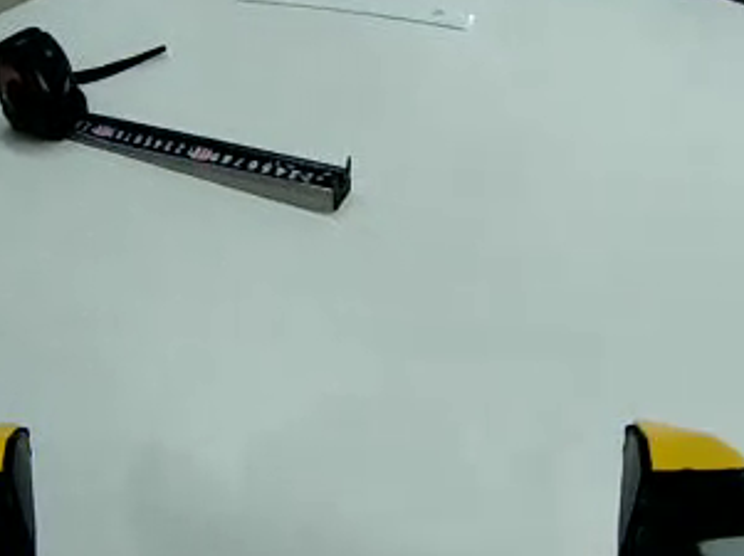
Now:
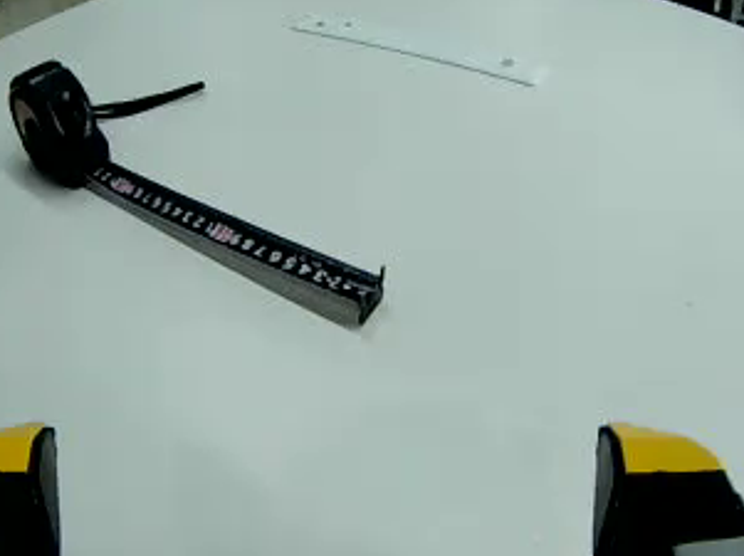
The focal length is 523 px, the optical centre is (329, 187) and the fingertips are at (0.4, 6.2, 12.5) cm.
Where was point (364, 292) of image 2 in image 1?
[335, 181]
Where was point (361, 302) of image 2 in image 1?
[333, 190]
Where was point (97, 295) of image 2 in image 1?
[92, 218]
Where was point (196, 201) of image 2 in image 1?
[175, 131]
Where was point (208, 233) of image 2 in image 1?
[190, 155]
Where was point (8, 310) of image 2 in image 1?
[8, 244]
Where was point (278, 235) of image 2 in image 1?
[253, 148]
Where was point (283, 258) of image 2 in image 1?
[259, 165]
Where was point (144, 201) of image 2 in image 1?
[126, 140]
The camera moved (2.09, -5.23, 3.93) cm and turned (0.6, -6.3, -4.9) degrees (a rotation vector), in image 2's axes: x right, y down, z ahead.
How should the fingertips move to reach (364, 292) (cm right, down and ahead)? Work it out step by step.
Match in image 1: (335, 181)
Lens distortion: small
Corrected for the turn = (335, 181) rotated by (-0.6, 6.3, 4.9) degrees = (393, 189)
Parallax in y = 189 - 292 = -103 px
Pixels from centre = 189 - 187 = 2 px
Depth = (focal length · move down - pixels from centre · move ahead) / parallax = (523 · (-5.23) - 2 · 3.93) / (-103) = (-2735.29 - 7.86) / (-103) = -2743.15 / (-103) = 26.6 cm
Right of the camera = (x - centre x) · depth / focal length = (364 - 329) · 26.6 / 523 = 1.8 cm
Down from the camera = (y - centre y) · depth / focal length = (292 - 187) · 26.6 / 523 = 5.3 cm
Offset = (right, down, depth) - fingertips = (1.8, 5.3, 26.6) - (0.4, 6.2, 12.5) = (1.4, -0.9, 14.1) cm
If I closed now, would that point be between the fingertips? no
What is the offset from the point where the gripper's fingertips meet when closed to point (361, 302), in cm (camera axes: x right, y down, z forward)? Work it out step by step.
Match in image 1: (333, 190)
Lens distortion: small
Corrected for the turn = (333, 190) rotated by (-0.6, 6.3, 4.9) degrees = (390, 198)
Parallax in y = 198 - 302 = -104 px
Pixels from centre = 198 - 187 = 11 px
Depth = (focal length · move down - pixels from centre · move ahead) / parallax = (523 · (-5.23) - 11 · 3.93) / (-104) = (-2735.29 - 43.23) / (-104) = -2778.52 / (-104) = 26.7 cm
Right of the camera = (x - centre x) · depth / focal length = (361 - 329) · 26.7 / 523 = 1.6 cm
Down from the camera = (y - centre y) · depth / focal length = (302 - 187) · 26.7 / 523 = 5.9 cm
Offset = (right, down, depth) - fingertips = (1.6, 5.9, 26.7) - (0.4, 6.2, 12.5) = (1.2, -0.3, 14.2) cm
If I closed now, would that point be between the fingertips? no
